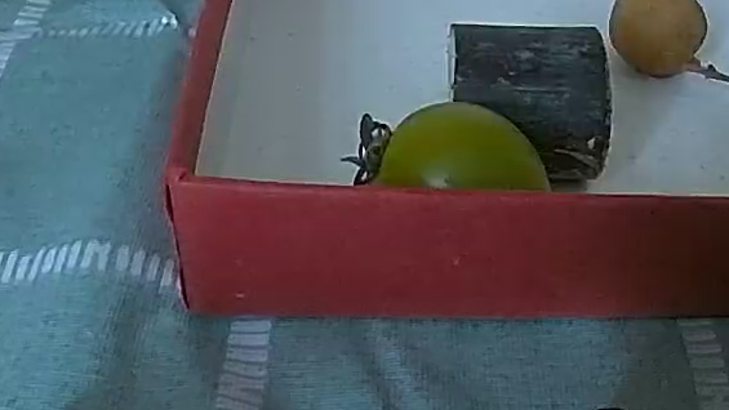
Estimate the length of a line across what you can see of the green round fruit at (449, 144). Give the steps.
True span ≈ 2.9 cm
Edges: (384, 144), (532, 146)
Apparent span = √((532 - 384)² + (146 - 144)²) = 148 px
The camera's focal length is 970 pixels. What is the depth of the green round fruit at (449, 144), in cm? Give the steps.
Depth = focal length × true span / apparent span = 970 × 2.9 / 148 = 19.0 cm
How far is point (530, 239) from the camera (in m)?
0.173
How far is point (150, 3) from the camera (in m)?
0.304
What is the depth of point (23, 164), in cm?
23.7
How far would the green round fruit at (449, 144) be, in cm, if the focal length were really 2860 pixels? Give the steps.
Depth = focal length × true span / apparent span = 2860 × 2.9 / 148 = 56.0 cm
